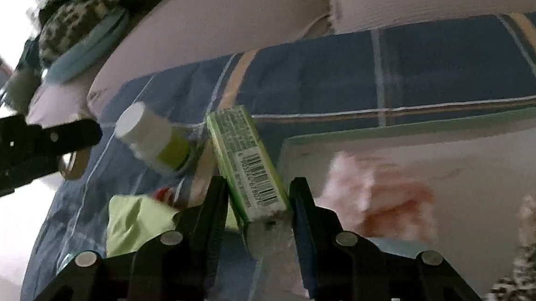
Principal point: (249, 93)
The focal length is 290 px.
Provide the 3D position vector of the long green tissue pack in the camera's frame, axes x forward, y left, z up, in millimeters.
Answer: (106, -3, -37)
